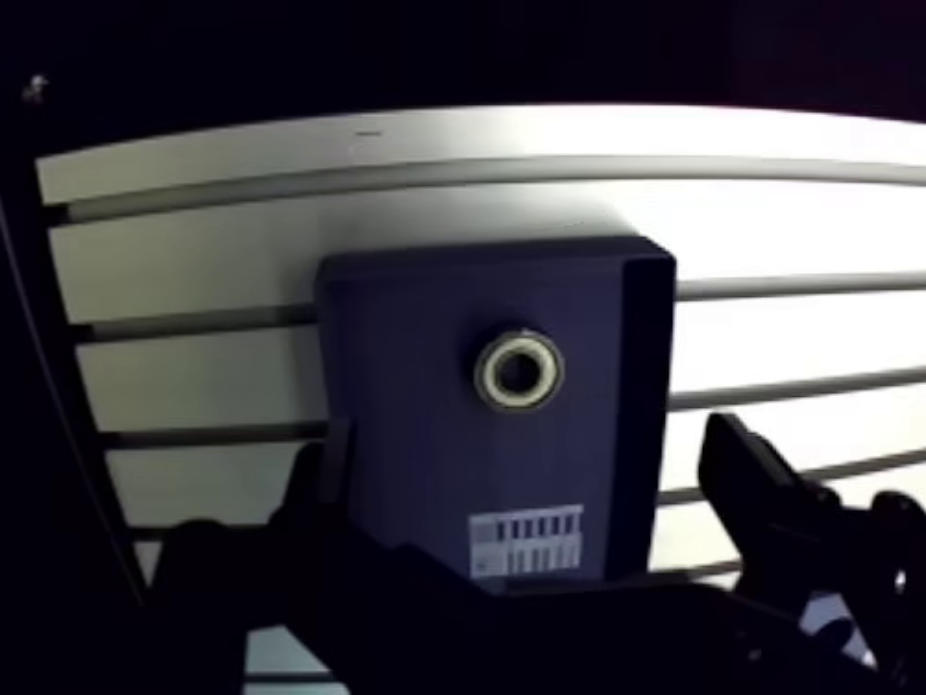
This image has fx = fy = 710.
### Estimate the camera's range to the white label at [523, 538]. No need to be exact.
The white label at [523, 538] sits 30 cm from the camera.

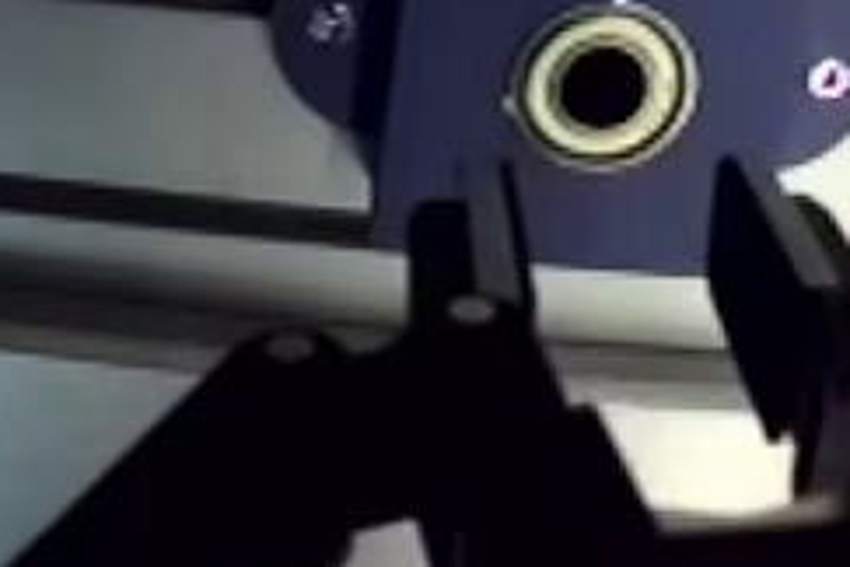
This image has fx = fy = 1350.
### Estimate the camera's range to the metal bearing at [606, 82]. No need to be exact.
The metal bearing at [606, 82] sits 24 cm from the camera.

